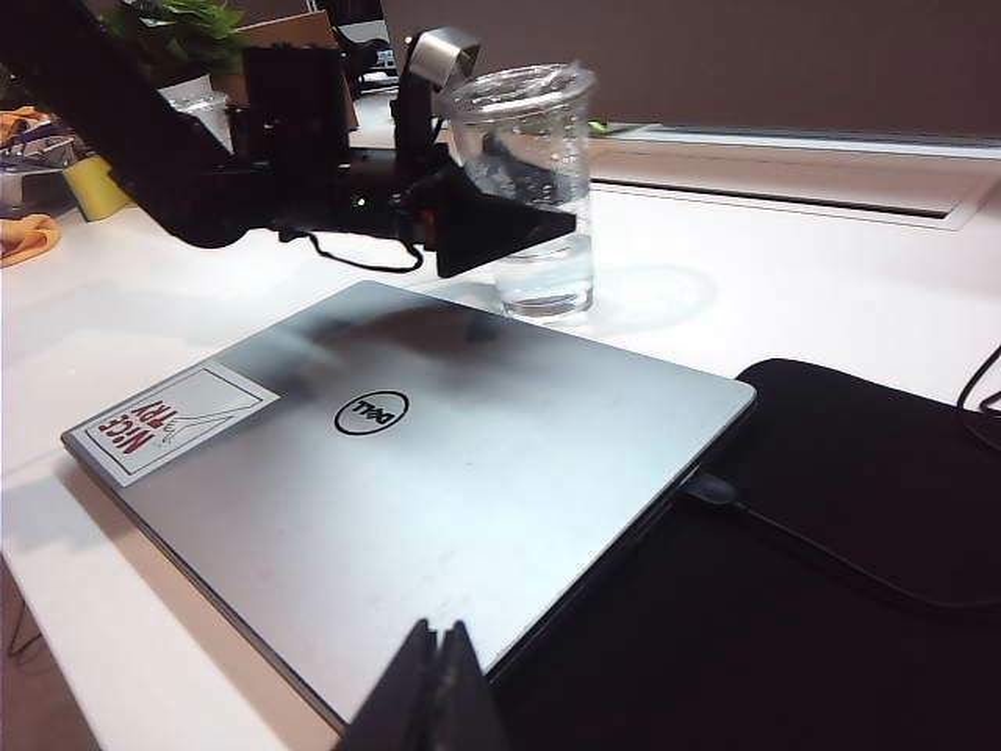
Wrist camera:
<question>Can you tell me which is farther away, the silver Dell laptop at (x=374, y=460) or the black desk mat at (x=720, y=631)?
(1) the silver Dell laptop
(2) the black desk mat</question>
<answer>1</answer>
